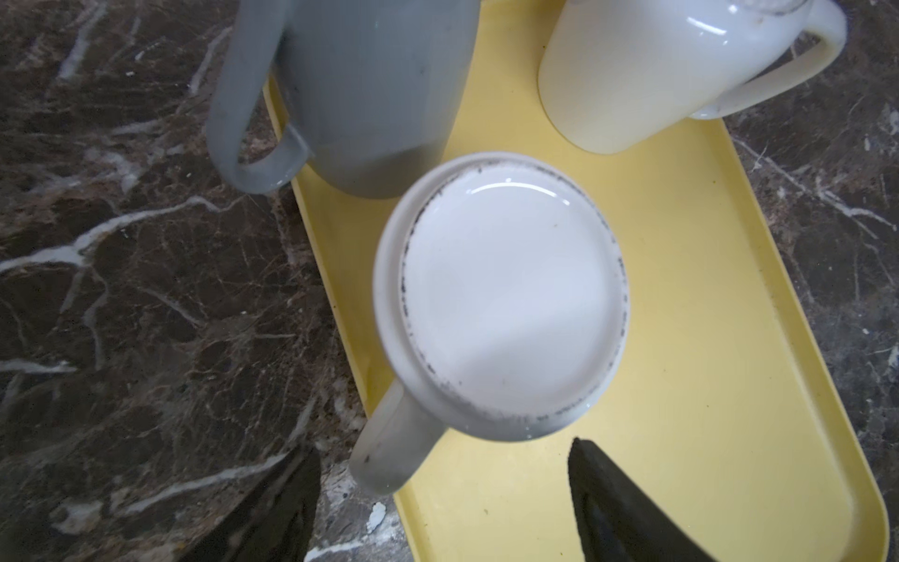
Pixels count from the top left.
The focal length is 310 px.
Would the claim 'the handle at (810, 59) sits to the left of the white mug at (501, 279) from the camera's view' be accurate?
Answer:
no
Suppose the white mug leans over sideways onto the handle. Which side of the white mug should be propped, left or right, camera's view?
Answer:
right
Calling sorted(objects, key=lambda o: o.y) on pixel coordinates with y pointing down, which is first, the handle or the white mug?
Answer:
the handle
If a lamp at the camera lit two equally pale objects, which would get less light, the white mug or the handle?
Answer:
the handle
